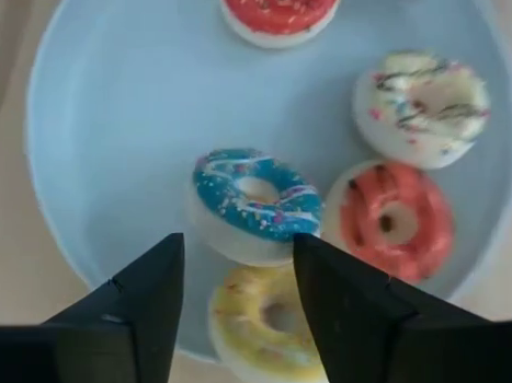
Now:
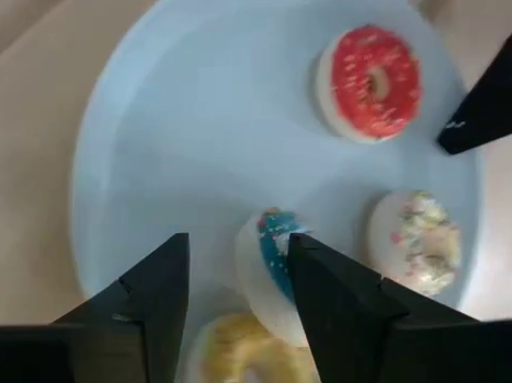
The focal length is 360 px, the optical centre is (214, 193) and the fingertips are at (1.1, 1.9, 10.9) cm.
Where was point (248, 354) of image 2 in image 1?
[258, 290]
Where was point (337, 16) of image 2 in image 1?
out of view
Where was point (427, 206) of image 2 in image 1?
[405, 63]
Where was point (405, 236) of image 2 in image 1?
[386, 105]
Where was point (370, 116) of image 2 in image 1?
[282, 15]
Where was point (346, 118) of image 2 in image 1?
[261, 30]
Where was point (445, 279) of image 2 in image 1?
[469, 128]
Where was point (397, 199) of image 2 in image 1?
[366, 75]
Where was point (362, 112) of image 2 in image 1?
[271, 15]
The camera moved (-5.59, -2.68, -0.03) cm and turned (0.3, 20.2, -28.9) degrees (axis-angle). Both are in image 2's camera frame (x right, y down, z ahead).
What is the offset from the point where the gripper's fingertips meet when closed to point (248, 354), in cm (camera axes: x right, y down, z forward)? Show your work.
Match in image 1: (258, 290)
Lens distortion: small
Corrected for the turn = (258, 290) rotated by (-0.3, -20.2, 28.9) degrees = (79, 273)
Parallax in x = 79 - 248 = -169 px
Pixels from centre = 79 - 214 = -135 px
Depth = (focal length * move right - pixels from centre * move ahead) / parallax = (360 * (-5.59) - (-135) * (-0.03)) / (-169) = (-2012.4 - 4.05) / (-169) = -2016.45 / (-169) = 11.9 cm
Right of the camera = (x - centre x) * depth / focal length = (248 - 214) * 11.9 / 360 = 1.1 cm
Down from the camera = (y - centre y) * depth / focal length = (354 - 193) * 11.9 / 360 = 5.3 cm
From the fingertips = (right, down, depth) - fingertips = (1.1, 5.3, 11.9) - (1.1, 1.9, 10.9) = (0.0, 3.4, 1.0) cm
Between the fingers? no
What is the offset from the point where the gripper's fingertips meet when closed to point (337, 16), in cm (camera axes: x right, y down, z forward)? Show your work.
Match in image 1: out of view, so can't triangulate
Estimated depth: about 16.2 cm
Right of the camera = (x - centre x) * depth / focal length = (337 - 214) * 16.2 / 360 = 5.5 cm
Down from the camera = (y - centre y) * depth / focal length = (16 - 193) * 16.2 / 360 = -8.0 cm
From the fingertips = (right, down, depth) - fingertips = (5.5, -8.0, 16.2) - (1.1, 1.9, 10.9) = (4.4, -9.9, 5.3) cm
Between the fingers? no
